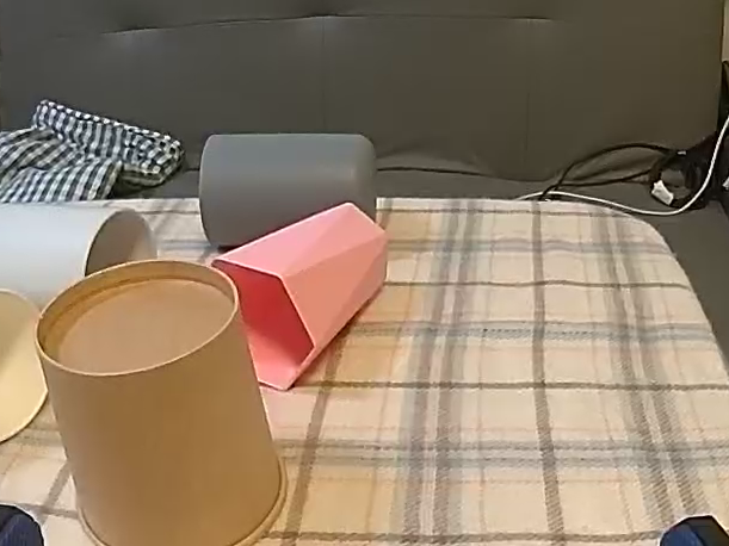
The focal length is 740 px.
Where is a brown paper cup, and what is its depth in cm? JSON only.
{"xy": [161, 415], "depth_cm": 22.4}
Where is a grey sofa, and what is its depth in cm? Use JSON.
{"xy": [356, 16], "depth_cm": 98.5}
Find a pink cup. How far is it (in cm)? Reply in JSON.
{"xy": [314, 290], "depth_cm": 32.8}
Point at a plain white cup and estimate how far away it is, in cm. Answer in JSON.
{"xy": [51, 248], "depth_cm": 34.4}
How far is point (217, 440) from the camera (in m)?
0.240
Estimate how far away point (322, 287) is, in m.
0.334
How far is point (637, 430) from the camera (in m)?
0.306
